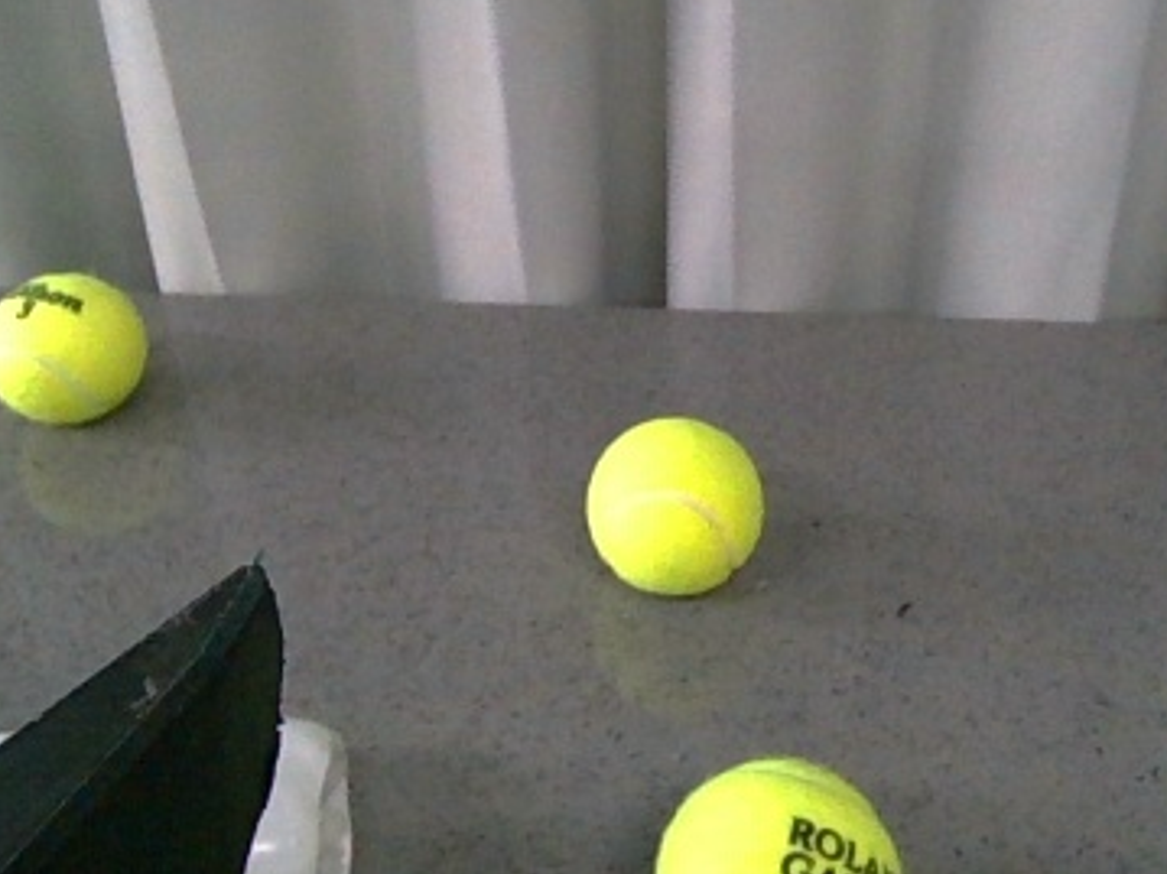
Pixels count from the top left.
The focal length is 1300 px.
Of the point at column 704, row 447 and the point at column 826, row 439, the point at column 704, row 447 is higher.
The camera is 34.2cm above the table.
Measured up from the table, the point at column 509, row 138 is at 10.4cm.
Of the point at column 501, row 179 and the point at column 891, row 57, the point at column 891, row 57 is higher.
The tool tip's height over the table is 27.4cm.
